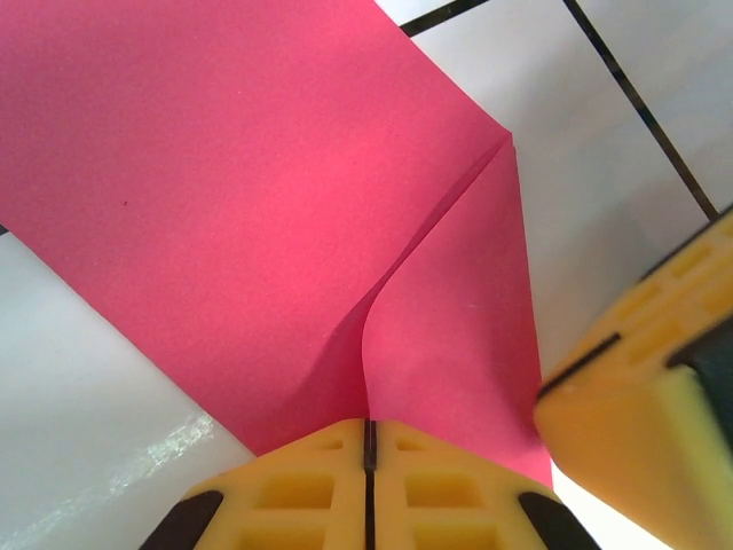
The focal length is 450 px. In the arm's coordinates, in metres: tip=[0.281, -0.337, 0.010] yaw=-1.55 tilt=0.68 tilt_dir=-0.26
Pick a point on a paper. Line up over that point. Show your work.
Paper: at (263, 183)
Where the gripper would land: (368, 440)
Error right in the image: about -0.024 m
Error up in the image: about 0.056 m
Image right, in the arm's axes = (cos(yaw), sin(yaw)) = (cos(-1.55), sin(-1.55)) = (0.021, -1.000)
Image up, in the arm's axes = (-sin(yaw), cos(yaw)) = (1.000, 0.021)
Move = error right * image right + error up * image up = -0.024 * (0.021, -1.000) + 0.056 * (1.000, 0.021) = (0.055, 0.025) m
Target = tip + move = (0.281, -0.337) + (0.055, 0.025) = (0.336, -0.312) m
Length of the move = sqrt(0.055^2 + 0.025^2) = 0.060 m
Already lined up (within 0.02 m)? 0.060 >= 0.02, so no
